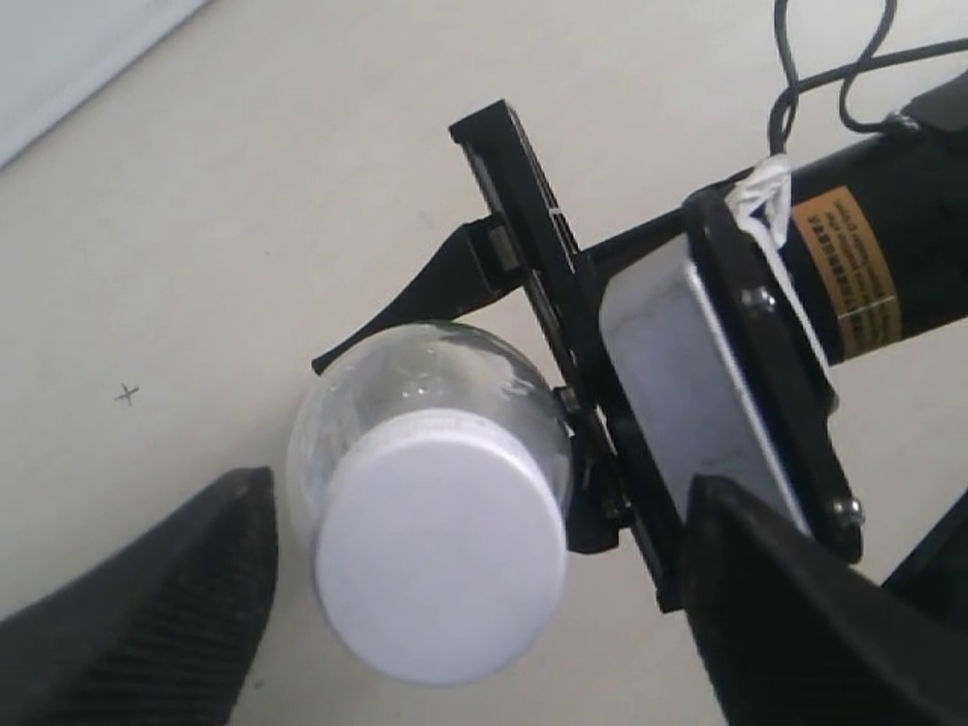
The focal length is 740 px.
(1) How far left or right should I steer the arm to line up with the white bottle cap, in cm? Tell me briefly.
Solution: That's 0.7cm left.
